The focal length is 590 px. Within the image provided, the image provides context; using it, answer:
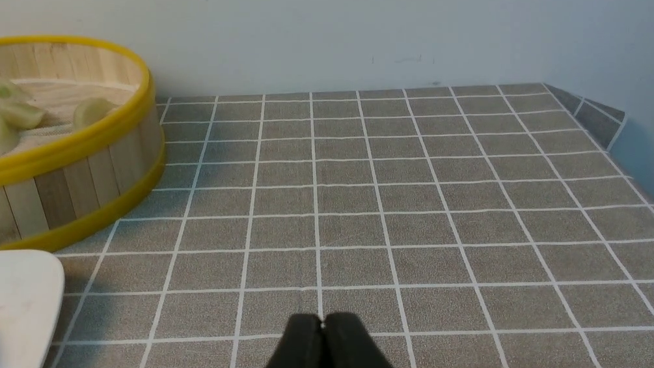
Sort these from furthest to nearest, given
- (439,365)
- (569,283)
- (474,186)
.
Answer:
1. (474,186)
2. (569,283)
3. (439,365)

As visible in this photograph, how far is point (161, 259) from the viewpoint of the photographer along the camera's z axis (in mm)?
383

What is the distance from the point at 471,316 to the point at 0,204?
11.40 inches

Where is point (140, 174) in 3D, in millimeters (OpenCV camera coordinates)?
(-139, -7, 436)

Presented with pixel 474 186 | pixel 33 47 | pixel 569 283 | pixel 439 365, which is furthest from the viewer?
pixel 33 47

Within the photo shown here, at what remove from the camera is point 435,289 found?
35.6cm

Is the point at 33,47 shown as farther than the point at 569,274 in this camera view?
Yes

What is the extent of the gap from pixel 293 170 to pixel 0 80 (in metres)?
0.30

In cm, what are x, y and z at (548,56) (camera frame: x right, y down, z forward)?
(22.1, -12.6, 60.5)

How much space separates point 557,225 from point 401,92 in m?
0.24

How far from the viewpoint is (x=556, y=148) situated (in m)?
0.50

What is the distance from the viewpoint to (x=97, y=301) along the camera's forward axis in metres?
0.35

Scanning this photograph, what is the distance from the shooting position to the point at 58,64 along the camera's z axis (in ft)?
1.82

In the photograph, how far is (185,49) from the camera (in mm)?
581

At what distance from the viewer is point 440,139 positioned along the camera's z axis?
0.52 metres

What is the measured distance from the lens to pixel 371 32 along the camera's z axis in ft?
1.91

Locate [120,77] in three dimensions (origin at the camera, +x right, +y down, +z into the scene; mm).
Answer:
(-187, -97, 534)

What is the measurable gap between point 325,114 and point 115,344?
12.16 inches

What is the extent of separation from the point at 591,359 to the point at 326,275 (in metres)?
0.15

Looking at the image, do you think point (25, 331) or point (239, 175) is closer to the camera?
point (25, 331)

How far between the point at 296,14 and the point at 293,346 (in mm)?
508

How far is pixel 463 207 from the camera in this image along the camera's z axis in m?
0.43

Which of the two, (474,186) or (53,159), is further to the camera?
(474,186)
